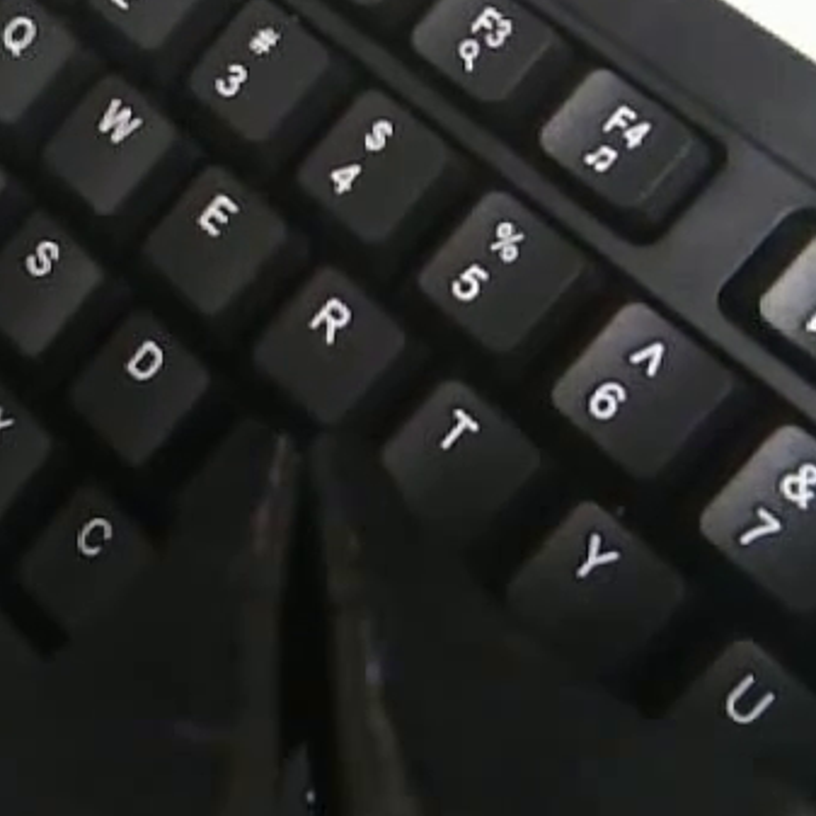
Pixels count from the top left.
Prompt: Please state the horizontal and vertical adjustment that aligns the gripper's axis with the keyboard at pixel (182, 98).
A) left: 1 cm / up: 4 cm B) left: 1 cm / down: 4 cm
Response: A

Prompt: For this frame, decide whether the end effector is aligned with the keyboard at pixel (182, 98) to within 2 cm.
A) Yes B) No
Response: B

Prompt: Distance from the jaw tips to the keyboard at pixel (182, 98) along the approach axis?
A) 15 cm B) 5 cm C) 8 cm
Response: B

